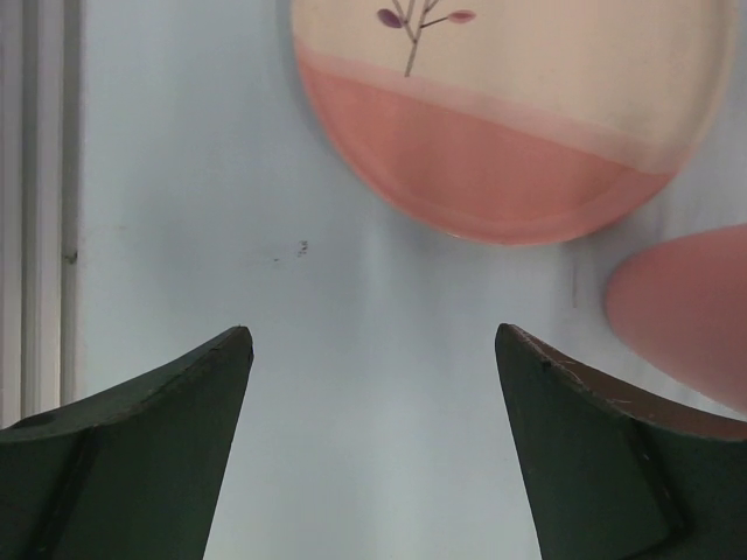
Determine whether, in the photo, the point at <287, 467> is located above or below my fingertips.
below
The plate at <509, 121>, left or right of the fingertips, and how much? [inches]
2.6 in right
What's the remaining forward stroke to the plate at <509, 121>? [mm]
approximately 119 mm
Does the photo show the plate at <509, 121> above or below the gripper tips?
above
